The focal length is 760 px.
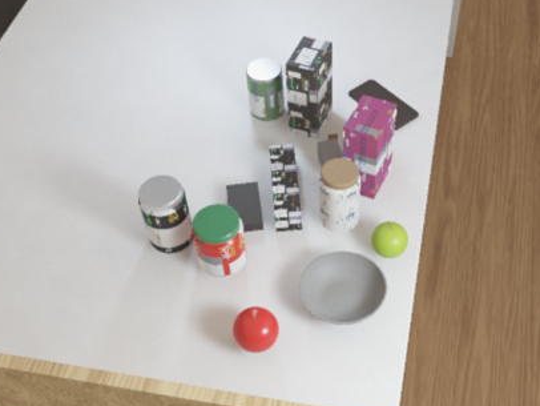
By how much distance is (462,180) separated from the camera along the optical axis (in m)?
2.610

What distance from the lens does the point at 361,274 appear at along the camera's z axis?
131.6 centimetres

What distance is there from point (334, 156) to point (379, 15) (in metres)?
0.518

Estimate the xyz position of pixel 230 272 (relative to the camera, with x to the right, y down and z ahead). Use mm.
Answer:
(-69, 122, 1338)

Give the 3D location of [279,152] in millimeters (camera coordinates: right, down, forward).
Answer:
(20, -98, 1492)

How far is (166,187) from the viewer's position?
4.335 ft

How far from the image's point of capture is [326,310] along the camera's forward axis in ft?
4.204

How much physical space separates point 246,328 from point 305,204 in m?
0.336

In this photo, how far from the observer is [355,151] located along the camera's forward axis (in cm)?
137.3

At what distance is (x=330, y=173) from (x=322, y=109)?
26.4 centimetres

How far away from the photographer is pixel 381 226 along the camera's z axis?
1.327 m

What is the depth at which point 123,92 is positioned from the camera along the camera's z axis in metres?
1.696

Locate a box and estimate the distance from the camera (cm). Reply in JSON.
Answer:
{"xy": [309, 87], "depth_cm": 146.7}

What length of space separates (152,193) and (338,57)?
0.629 metres

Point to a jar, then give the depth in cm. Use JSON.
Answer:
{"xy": [165, 213], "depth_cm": 130.5}

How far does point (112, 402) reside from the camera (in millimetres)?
1015
